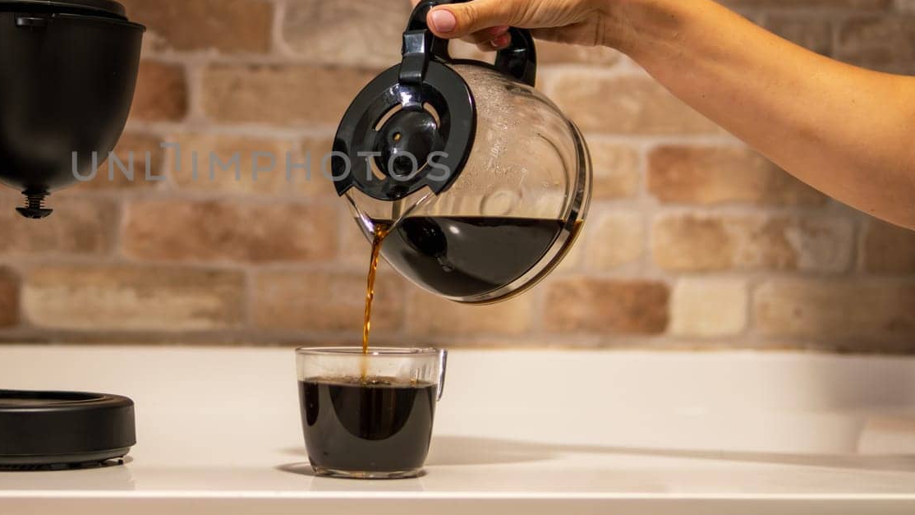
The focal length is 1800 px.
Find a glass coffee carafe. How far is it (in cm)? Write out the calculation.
Pixel: (463, 166)
Opposite edges: (406, 29), (524, 289)
Apparent span = √((524 - 406)² + (289 - 29)²) = 286 px
Physical span ≈ 17.2 cm
Distance = focal length × physical span / apparent span = 1800 × 17.2 / 286 = 108.3 cm
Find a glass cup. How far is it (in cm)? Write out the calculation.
Pixel: (369, 409)
Opposite edges: (303, 422), (443, 388)
Apparent span = √((443 - 303)² + (422 - 388)²) = 144 px
Physical span ≈ 8.8 cm
Distance = focal length × physical span / apparent span = 1800 × 8.8 / 144 = 110.0 cm
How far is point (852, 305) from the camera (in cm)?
161.1
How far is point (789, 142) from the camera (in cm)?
120.8
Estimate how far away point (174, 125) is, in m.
1.571
